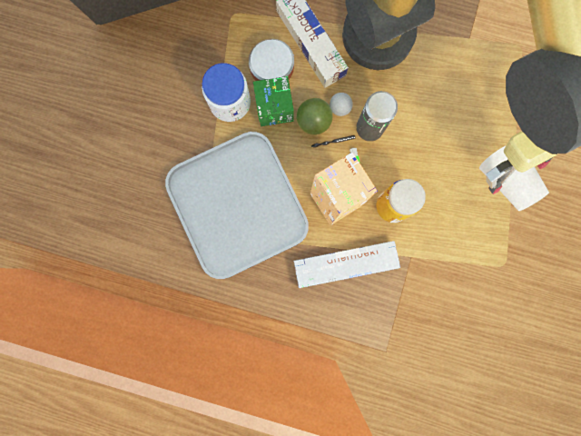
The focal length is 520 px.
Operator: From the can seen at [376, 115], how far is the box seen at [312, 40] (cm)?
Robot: 21.9
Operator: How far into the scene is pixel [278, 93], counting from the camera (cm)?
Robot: 91.9
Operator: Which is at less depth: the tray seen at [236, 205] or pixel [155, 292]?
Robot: tray seen at [236, 205]
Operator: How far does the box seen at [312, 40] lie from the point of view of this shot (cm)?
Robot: 95.8
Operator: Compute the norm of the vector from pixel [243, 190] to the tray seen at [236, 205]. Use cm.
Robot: 3.2
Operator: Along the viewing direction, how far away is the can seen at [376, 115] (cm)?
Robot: 84.7
